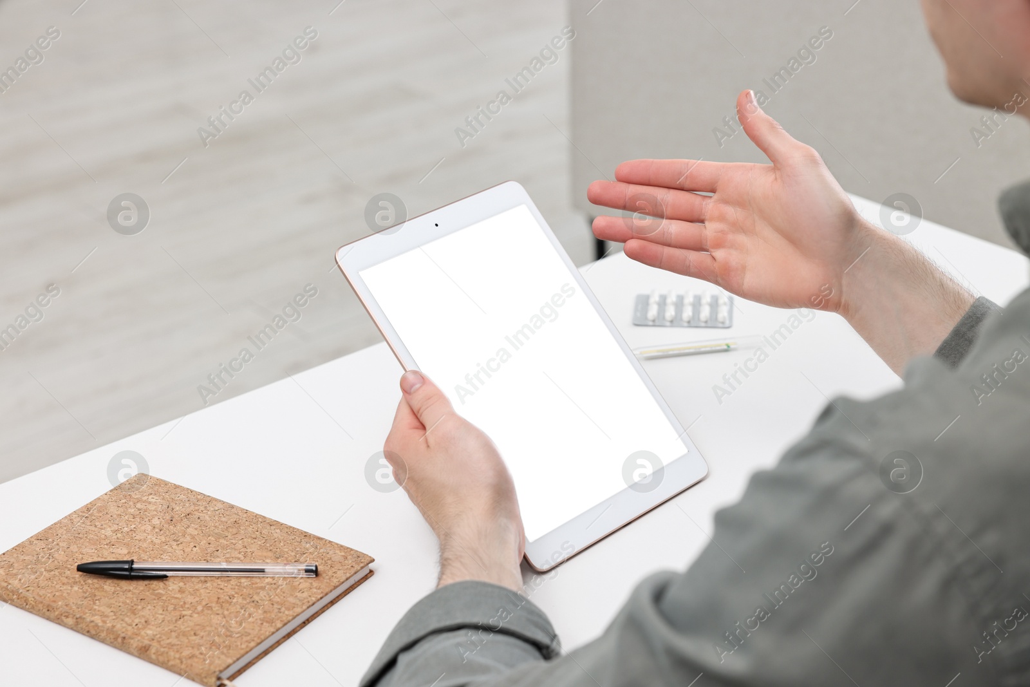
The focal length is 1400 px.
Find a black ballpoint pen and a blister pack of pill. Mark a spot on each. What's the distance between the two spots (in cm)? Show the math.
Black ballpoint pen: at (190, 568), depth ≈ 82.7 cm
Blister pack of pill: at (684, 309), depth ≈ 106.1 cm
Difference across the image ≈ 35.6 cm
Depth difference = 106.1 − 82.7 = 23.4 cm
Total distance = √(difference across the image² + depth difference²) = √(35.6² + 23.4²) = 42.6 cm
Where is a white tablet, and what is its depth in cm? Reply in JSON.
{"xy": [528, 364], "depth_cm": 91.4}
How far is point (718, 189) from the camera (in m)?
1.019
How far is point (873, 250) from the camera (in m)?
0.972
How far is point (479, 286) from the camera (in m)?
0.927
